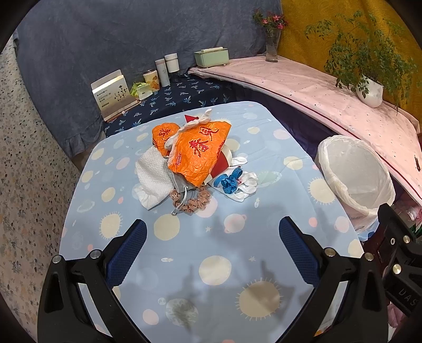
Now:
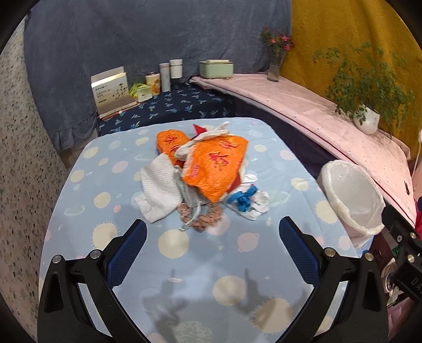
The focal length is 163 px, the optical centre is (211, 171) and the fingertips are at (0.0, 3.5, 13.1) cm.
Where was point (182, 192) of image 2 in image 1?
[171, 179]
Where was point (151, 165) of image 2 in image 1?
[142, 158]
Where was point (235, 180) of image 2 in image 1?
[217, 164]
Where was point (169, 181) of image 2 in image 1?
[160, 171]
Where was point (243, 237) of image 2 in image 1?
[230, 218]
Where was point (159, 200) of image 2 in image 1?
[153, 189]
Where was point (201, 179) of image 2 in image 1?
[184, 166]
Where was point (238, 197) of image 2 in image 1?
[222, 179]
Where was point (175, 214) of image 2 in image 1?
[169, 200]
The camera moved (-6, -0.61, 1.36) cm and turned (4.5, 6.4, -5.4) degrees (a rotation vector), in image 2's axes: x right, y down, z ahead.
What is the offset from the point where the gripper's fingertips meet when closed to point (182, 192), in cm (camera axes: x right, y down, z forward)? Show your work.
In image 1: (171, 179)
Lens distortion: small
With the camera's turn undone = (171, 179) rotated by (-4.5, -6.4, 5.4) degrees = (150, 188)
Disparity in x = 150 - 182 = -32 px
Pixels from centre = 150 - 211 = -61 px
Depth = (focal length × move right - pixels from centre × move ahead) / disparity = (163 × (-6) - (-61) × 1.36) / (-32) = (-978 - (-82.96)) / (-32) = -895.04 / (-32) = 28.0 cm
Right of the camera ≈ -5.1 cm
Down from the camera ≈ 3.7 cm
Offset = (right, down, depth) - fingertips = (-5.1, 3.7, 28.0) - (0.0, 3.5, 13.1) = (-5.1, 0.2, 14.9) cm
Between the fingers? no
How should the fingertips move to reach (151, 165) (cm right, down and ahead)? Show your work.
In image 1: (142, 158)
Lens distortion: too large to triangulate
Depth by eye ≈ 26.2 cm
Right of the camera ≈ -10.1 cm
Down from the camera ≈ -1.0 cm
Offset = (right, down, depth) - fingertips = (-10.1, -1.0, 26.2) - (0.0, 3.5, 13.1) = (-10.1, -4.5, 13.1) cm
Between the fingers? no
